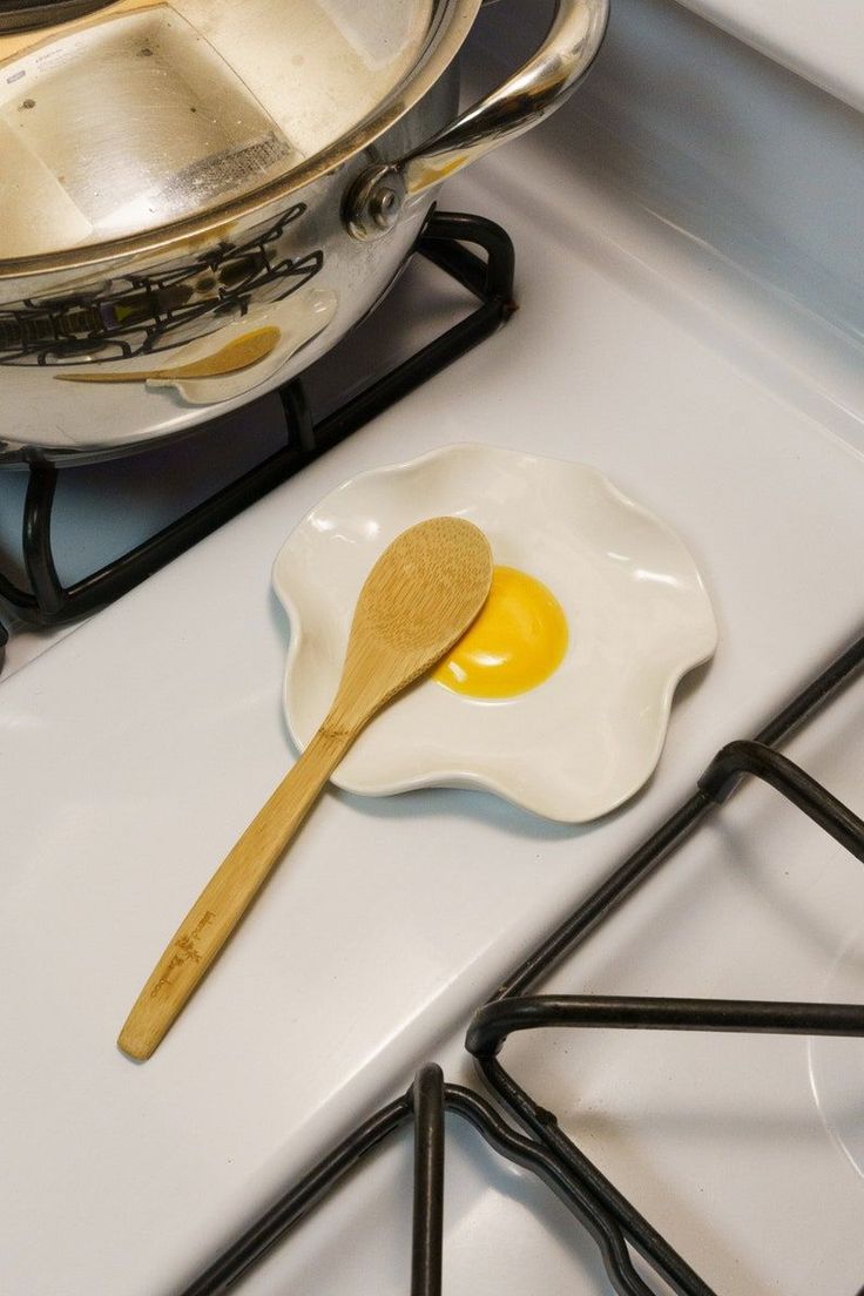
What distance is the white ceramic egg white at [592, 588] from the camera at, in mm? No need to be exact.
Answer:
868
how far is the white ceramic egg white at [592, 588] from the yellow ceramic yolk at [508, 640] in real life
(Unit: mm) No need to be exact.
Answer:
50
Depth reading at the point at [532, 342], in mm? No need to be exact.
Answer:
977
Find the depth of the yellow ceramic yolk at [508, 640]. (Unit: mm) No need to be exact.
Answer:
853
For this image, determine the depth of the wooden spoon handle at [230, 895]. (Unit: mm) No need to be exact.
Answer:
786
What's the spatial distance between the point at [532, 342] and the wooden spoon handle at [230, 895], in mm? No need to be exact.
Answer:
360
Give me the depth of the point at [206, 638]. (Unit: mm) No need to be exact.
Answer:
869
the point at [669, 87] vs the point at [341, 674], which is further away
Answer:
point at [669, 87]
